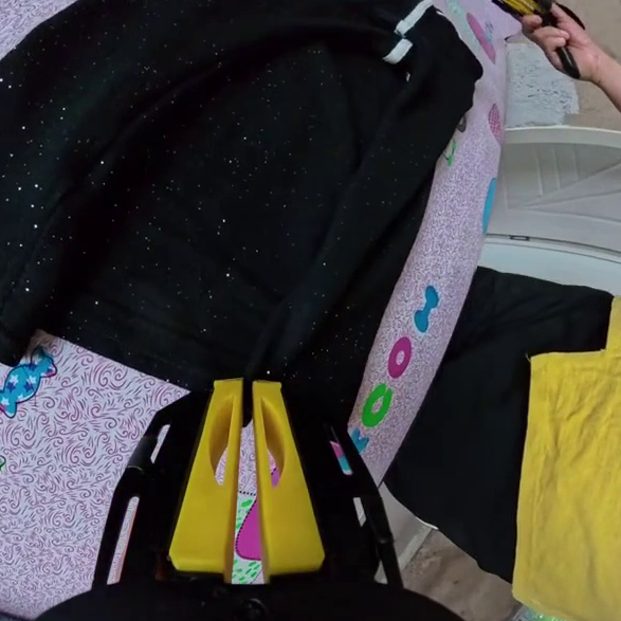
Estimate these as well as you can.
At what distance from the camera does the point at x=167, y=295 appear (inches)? 6.4
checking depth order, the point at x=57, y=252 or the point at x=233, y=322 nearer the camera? point at x=57, y=252
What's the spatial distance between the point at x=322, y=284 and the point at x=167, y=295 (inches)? 4.2
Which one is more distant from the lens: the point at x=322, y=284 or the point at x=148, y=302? point at x=322, y=284
